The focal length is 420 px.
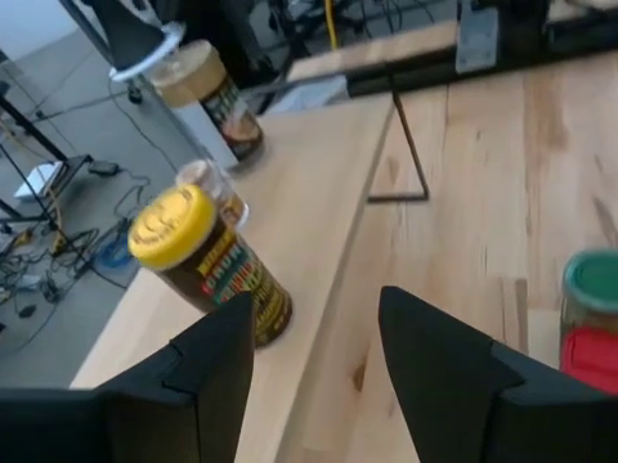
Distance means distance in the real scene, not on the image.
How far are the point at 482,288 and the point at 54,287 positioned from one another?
2.28m

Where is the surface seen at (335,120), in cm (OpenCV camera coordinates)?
(2.5, -10.7, 40.5)

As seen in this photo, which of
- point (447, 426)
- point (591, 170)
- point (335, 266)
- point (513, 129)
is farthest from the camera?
point (513, 129)

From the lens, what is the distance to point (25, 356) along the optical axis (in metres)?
1.85

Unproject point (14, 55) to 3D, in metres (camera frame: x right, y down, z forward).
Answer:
(-3.576, -2.138, 4.842)

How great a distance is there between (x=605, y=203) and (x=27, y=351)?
224.6 centimetres

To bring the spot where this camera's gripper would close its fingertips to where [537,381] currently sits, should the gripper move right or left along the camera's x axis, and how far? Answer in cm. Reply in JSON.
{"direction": "right", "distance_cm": 2.9}

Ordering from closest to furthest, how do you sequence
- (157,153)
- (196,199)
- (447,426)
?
(447,426) → (196,199) → (157,153)

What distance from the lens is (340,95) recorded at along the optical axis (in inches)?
23.90

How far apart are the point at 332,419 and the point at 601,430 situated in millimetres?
361

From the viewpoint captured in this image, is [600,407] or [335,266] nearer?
[600,407]

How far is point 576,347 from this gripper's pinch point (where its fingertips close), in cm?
22.4

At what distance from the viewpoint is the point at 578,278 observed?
0.26m

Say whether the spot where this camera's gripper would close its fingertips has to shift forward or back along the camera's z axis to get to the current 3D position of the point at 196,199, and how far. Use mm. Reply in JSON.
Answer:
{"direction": "forward", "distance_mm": 99}

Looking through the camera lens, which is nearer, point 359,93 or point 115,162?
point 359,93

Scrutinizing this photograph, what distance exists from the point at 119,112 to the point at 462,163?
344.9 centimetres

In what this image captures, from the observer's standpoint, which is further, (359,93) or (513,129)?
(359,93)

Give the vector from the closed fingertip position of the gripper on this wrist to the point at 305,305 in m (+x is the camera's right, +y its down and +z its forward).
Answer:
(-0.006, 0.029, 0.169)

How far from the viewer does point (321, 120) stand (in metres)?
0.41

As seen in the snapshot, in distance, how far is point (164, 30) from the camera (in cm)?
179.3

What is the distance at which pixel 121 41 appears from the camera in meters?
1.66

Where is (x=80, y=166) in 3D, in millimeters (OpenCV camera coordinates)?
(-1562, -444, 2756)

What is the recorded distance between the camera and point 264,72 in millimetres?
2682

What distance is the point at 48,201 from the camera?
101.19 inches

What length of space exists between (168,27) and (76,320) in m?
1.40

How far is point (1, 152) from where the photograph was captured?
3.57 m

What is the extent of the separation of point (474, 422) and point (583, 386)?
0.02 meters
